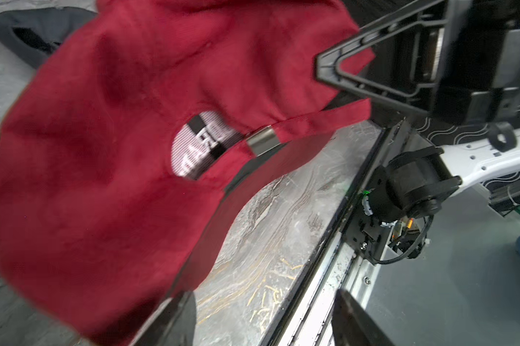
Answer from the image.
Suppose the silver buckle and the red cap at (122,70) were aligned directly in front of the lens, one behind the other. Which would be hidden, the red cap at (122,70) or the silver buckle? the silver buckle
Cutting the print down the middle and keeping only the right piece, would you still have most of the red cap at (122,70)? no
Reading the photo as a north-up map, which of the red cap at (122,70) or the silver buckle would you reach first when walking in from its southern edge? the silver buckle
From the middle of the image, which direction, right or left, should a sideways sweep go so that it meets the red cap at (122,70) on its way to the border? left
Considering only the silver buckle and the red cap at (122,70), is the red cap at (122,70) in the foreground or the background? the foreground
